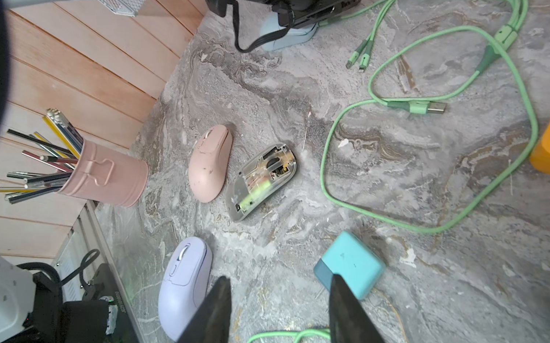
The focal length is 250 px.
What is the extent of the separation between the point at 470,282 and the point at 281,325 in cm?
16.6

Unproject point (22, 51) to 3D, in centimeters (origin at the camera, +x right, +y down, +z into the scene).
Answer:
(-45.5, -20.4, 43.7)

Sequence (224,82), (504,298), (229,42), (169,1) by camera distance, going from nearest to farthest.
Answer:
(504,298) → (224,82) → (229,42) → (169,1)

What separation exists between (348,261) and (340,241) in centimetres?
1.5

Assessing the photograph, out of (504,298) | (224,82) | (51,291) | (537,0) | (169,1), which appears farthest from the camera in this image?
(169,1)

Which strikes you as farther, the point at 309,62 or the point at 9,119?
the point at 9,119

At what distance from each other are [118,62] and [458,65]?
62.1cm

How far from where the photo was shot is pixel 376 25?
0.284 meters

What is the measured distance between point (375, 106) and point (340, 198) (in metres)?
0.100

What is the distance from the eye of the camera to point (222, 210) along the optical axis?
0.345 meters

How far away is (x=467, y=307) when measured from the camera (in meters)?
0.178

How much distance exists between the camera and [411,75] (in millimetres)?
244

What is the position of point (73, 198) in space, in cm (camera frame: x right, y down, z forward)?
(-47.6, 5.8, 60.0)

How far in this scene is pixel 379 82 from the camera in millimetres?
263

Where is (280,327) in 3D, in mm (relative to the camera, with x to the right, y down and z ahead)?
(6, 141, 252)

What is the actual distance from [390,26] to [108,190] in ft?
1.635

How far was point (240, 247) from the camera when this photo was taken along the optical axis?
1.014 feet

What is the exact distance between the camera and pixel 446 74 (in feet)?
0.740

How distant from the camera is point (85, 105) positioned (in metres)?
0.527

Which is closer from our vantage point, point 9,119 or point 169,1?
point 9,119

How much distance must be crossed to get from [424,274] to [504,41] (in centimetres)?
20.4

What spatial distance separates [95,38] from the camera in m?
0.491
